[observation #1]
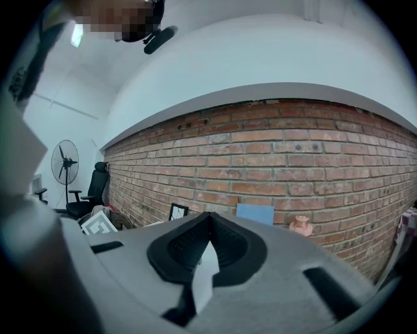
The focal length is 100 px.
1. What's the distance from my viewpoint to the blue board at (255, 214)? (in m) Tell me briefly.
Somewhere near 0.346m.
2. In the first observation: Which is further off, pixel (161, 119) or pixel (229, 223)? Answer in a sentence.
My answer is pixel (161, 119).
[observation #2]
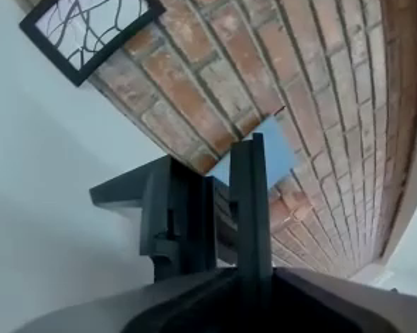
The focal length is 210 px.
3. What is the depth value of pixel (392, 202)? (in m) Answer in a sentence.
I'd estimate 0.933m.
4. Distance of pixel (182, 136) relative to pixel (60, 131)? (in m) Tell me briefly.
approx 0.209m
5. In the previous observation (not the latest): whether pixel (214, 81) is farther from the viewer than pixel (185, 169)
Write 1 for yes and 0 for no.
0
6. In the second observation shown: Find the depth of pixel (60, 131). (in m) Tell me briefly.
Around 0.219m.
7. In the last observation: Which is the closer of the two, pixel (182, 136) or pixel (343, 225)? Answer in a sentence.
It looks like pixel (182, 136) is nearer.
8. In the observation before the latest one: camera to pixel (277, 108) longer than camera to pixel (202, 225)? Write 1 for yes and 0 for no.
1
